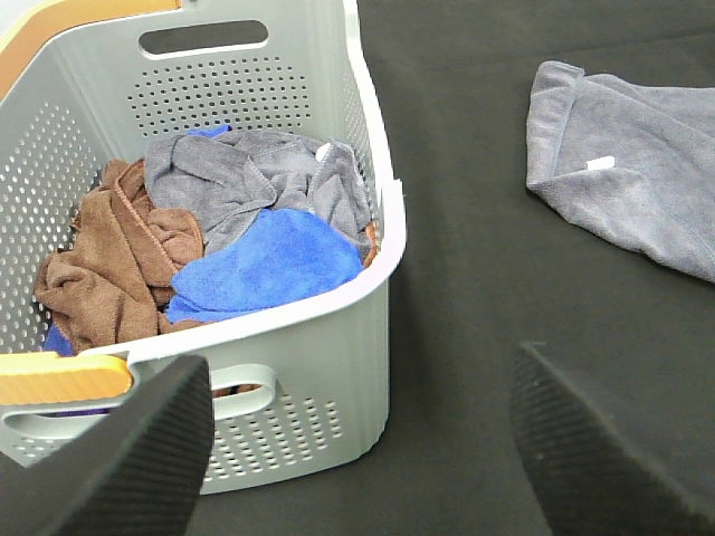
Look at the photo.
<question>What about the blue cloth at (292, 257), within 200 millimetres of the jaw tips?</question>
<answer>Nope.</answer>
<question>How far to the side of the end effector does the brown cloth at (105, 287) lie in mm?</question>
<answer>Left 177 millimetres.</answer>
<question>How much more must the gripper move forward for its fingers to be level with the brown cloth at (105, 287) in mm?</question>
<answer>265 millimetres.</answer>
